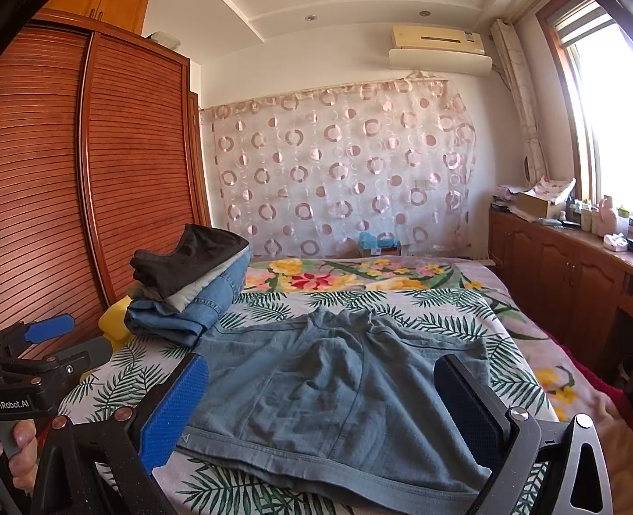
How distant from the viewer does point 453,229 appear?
1.936 m

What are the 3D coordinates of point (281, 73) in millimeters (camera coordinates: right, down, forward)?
(-302, -1587, 1955)

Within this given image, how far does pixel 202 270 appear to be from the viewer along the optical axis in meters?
0.266

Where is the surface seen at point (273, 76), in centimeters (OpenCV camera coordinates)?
(-36.7, -156.9, 197.2)

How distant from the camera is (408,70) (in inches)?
68.57

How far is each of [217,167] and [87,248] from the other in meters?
1.687

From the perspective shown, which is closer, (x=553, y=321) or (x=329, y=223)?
(x=553, y=321)

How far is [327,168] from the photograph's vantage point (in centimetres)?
208.1

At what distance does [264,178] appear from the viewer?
2197 mm

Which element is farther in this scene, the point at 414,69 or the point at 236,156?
the point at 236,156

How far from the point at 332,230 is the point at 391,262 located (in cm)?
87.4

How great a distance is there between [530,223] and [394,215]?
3.410 ft

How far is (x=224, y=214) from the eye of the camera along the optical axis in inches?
92.33

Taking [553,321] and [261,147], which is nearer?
[553,321]

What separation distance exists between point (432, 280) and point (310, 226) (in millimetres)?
1297

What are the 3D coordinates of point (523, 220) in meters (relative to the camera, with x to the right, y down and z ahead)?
(1.300, -0.268, 1.367)

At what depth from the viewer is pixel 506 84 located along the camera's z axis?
59.64 inches

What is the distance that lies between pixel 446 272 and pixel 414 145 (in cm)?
116.8

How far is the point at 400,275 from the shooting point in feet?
3.863

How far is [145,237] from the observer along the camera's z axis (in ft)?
3.410

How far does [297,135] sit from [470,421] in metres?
2.248
